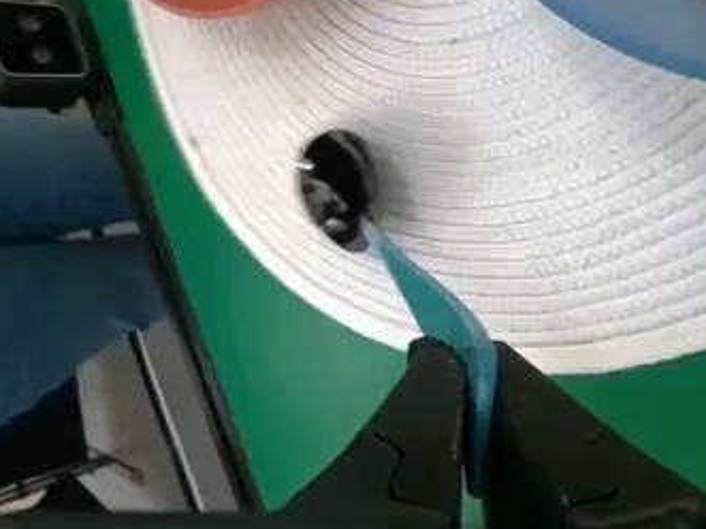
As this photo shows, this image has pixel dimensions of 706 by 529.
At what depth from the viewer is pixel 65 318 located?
850 millimetres

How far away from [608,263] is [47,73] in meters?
0.28

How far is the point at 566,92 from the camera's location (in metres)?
0.19

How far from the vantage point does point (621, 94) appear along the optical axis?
0.581 feet

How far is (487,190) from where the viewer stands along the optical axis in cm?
20.9

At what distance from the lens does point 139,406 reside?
6.082ft

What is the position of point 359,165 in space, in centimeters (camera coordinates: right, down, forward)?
(0.2, -3.3, 22.9)

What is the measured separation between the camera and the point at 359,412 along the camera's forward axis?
10.42 inches

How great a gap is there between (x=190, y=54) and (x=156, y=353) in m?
1.54

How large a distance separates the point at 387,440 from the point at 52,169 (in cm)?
88.2

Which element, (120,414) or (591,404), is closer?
(591,404)

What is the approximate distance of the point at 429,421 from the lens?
2.99 inches

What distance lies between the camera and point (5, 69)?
0.33m

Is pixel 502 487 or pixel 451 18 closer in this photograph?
pixel 502 487

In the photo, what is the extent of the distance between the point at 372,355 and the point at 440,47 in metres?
0.11

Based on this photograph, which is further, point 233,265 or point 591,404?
point 233,265

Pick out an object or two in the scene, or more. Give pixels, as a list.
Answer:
- blue-handled spoon [425, 303]

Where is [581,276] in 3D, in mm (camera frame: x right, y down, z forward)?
(65, 3, 191)
